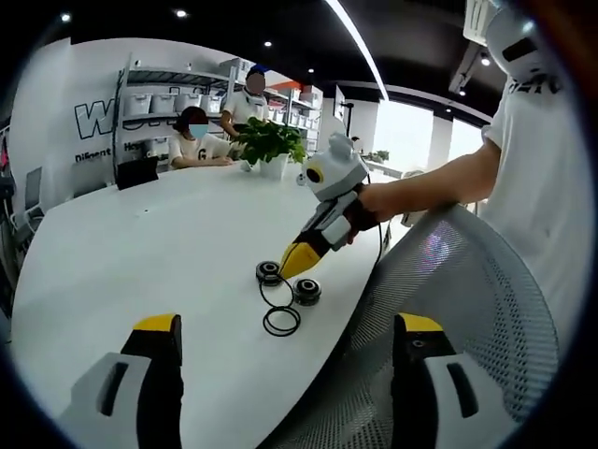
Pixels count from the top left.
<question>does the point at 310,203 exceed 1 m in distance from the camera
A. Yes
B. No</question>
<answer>B</answer>
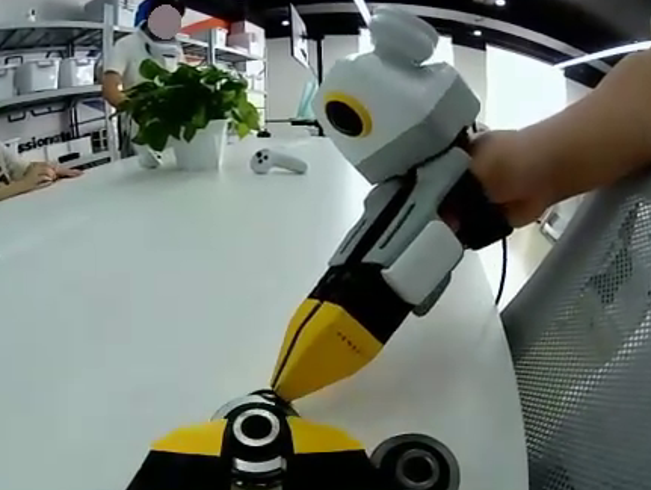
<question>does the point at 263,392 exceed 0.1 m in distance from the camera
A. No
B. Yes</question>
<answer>B</answer>
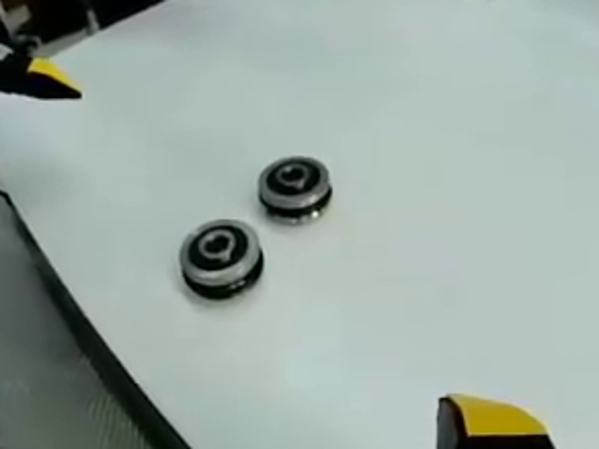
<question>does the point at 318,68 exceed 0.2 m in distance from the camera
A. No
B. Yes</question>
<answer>B</answer>
